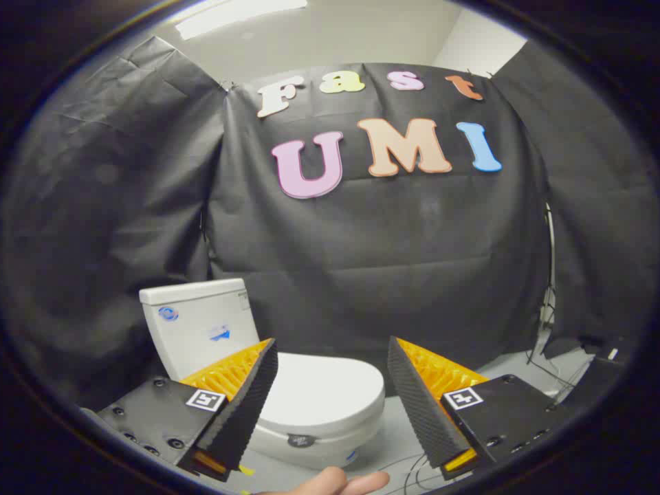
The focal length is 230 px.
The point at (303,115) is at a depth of 86.7 cm.
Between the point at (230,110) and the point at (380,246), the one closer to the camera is the point at (380,246).
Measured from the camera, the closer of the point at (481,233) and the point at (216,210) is the point at (481,233).
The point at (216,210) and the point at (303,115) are 63.8 cm apart.
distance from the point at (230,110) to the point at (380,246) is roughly 115.5 cm
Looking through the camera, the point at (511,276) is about 72.3 cm away.
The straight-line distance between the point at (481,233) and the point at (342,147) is 68.1 cm.
